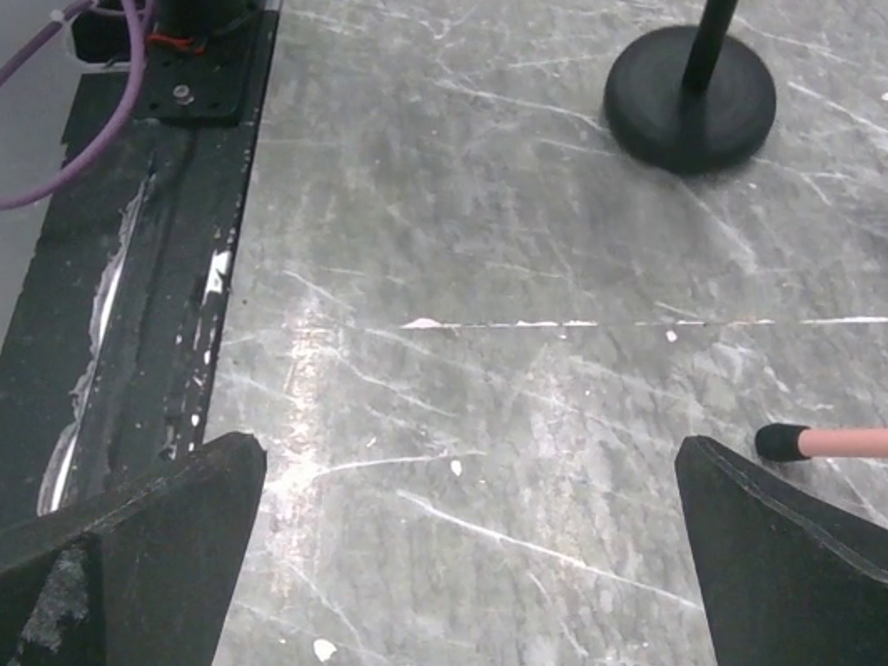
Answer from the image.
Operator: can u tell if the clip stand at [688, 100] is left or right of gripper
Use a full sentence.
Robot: To bring the tool in line with the clip stand at [688, 100], nudge it right.
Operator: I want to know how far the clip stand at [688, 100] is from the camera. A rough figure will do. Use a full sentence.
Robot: The camera sees the clip stand at [688, 100] at a depth of 46 cm.
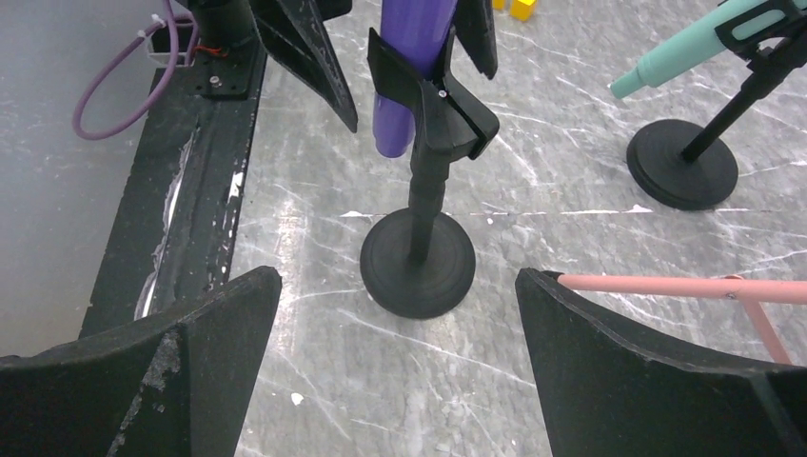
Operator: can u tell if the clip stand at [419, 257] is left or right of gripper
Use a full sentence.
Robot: To bring the tool in line with the clip stand at [419, 257], nudge it right.
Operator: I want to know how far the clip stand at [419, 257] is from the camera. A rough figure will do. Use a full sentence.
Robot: The camera sees the clip stand at [419, 257] at a depth of 37 cm.
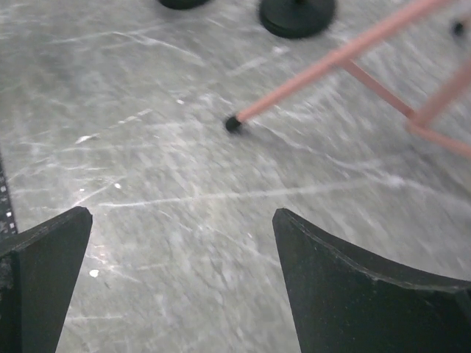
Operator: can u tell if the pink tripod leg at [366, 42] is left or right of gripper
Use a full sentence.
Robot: To bring the tool in line with the pink tripod leg at [366, 42], nudge it right.
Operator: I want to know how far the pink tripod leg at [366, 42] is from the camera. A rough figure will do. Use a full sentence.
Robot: The camera sees the pink tripod leg at [366, 42] at a depth of 25 cm.
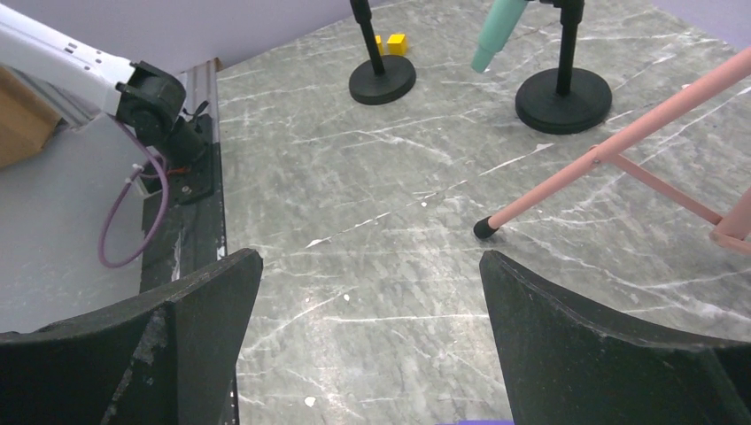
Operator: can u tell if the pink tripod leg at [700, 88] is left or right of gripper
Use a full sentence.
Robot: To bring the tool in line with the pink tripod leg at [700, 88], nudge it right.
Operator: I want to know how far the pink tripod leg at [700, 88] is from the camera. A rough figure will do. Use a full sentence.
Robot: The camera sees the pink tripod leg at [700, 88] at a depth of 22 cm.
